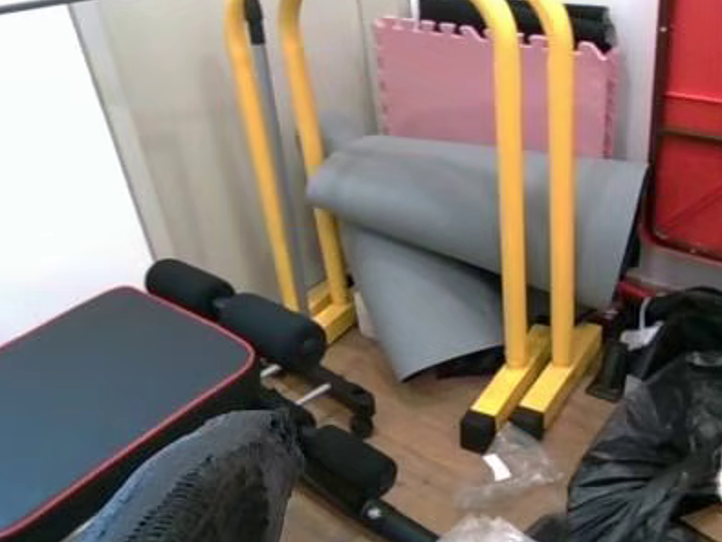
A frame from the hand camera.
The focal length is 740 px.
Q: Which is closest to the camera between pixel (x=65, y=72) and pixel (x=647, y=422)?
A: Pixel (x=647, y=422) is closest.
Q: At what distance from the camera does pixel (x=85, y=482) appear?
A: Roughly 63.5 cm from the viewpoint.
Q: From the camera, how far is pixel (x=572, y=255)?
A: 121.8 cm, roughly.
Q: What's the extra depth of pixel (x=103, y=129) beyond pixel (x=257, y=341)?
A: Roughly 44.4 cm.
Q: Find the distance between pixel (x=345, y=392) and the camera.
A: It's about 132.2 cm away.
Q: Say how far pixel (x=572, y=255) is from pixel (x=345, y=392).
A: Close to 46.3 cm.
